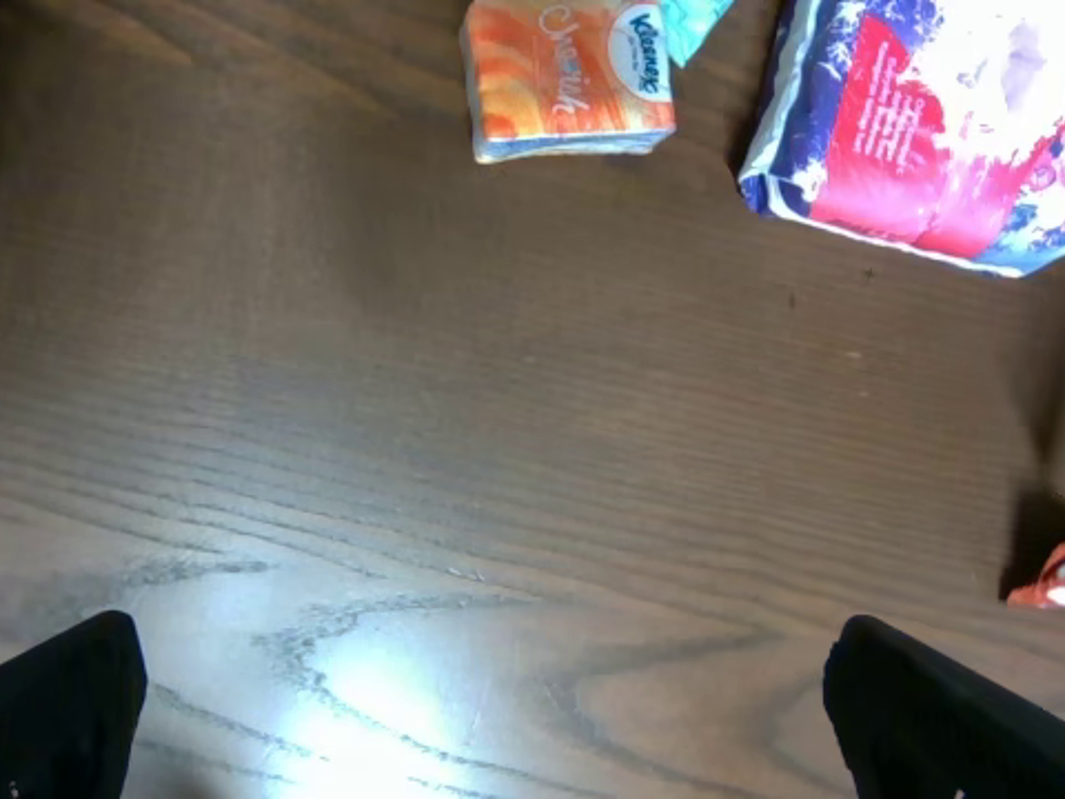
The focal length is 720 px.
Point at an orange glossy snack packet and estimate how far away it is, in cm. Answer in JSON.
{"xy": [566, 58], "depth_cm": 25.6}
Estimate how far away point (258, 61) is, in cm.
26.9
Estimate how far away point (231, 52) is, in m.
0.268
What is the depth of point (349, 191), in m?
0.278
